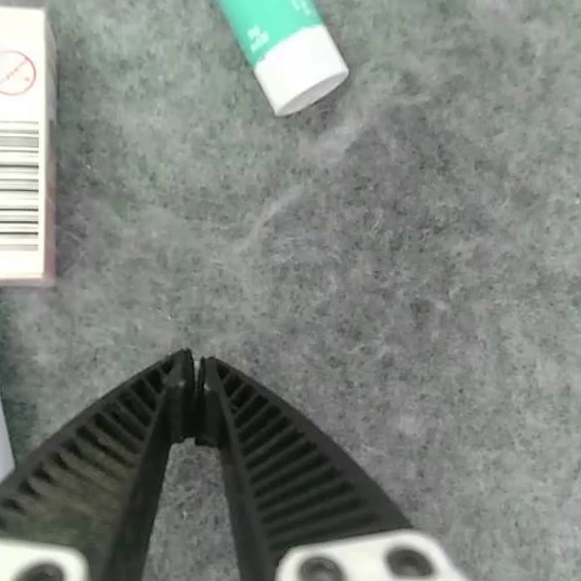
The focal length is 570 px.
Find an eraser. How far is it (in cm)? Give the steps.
Location: (9, 144)
Edge pixels: (9, 6), (9, 284)
Apparent size = 284 - 6 = 278 px
Real size ≈ 6.8 cm
Distance from the camera = focal length × real size / apparent size = 570 × 6.8 / 278 = 13.9 cm
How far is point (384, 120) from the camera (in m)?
0.166
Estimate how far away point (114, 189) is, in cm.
15.3
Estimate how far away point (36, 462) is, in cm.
9.3
